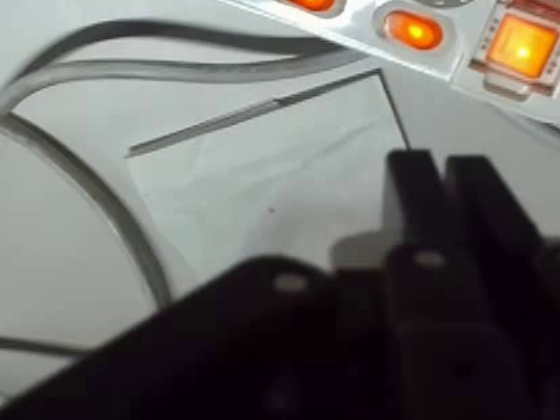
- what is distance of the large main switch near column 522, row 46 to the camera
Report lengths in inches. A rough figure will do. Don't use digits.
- Fourteen inches.
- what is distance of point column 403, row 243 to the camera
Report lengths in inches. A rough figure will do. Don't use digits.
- Five inches.
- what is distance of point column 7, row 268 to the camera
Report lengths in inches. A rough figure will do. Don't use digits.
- Twenty inches.
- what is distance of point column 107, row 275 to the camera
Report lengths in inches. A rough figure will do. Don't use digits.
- Twenty inches.
